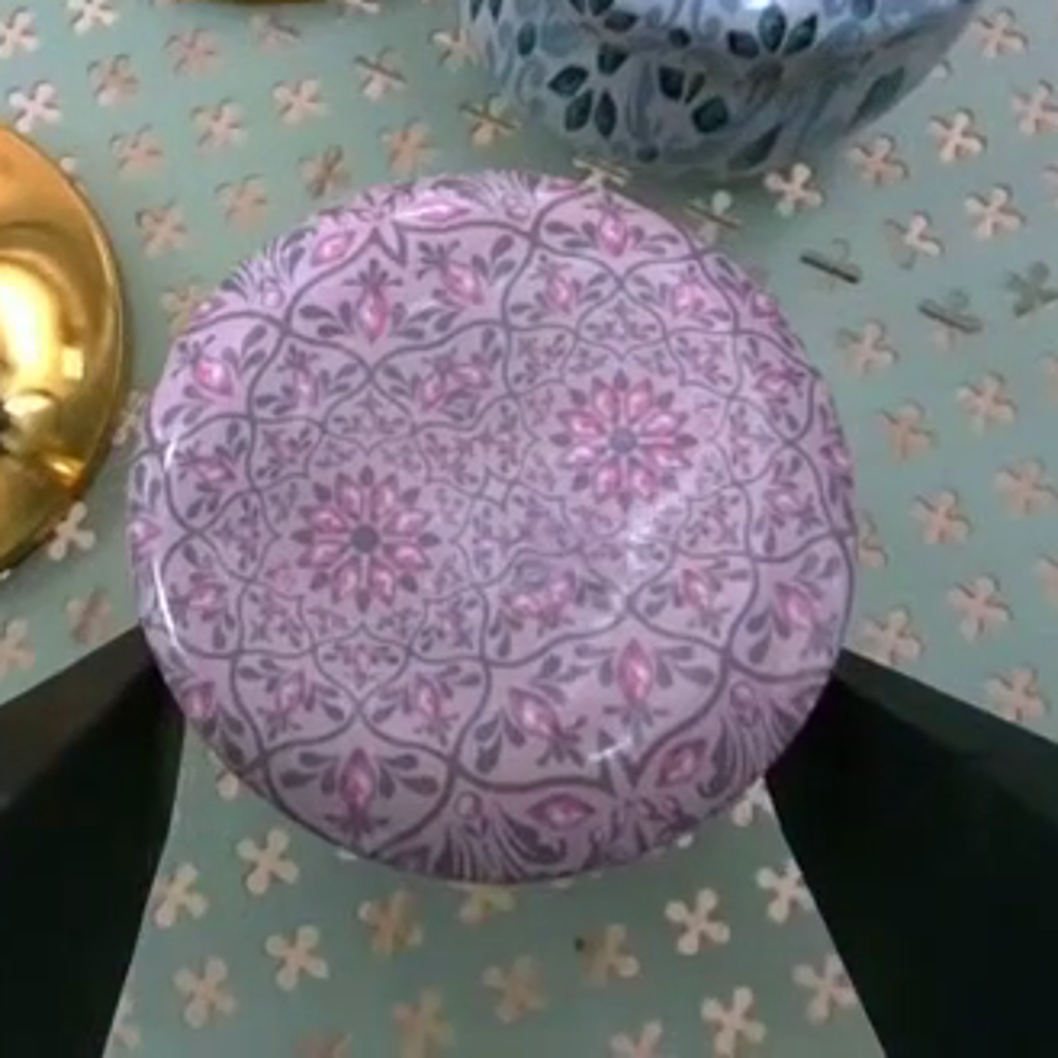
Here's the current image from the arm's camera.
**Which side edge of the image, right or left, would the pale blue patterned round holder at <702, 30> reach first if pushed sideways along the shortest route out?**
Right

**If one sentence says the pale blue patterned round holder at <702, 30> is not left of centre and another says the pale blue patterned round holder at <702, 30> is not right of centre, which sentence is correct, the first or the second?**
The first

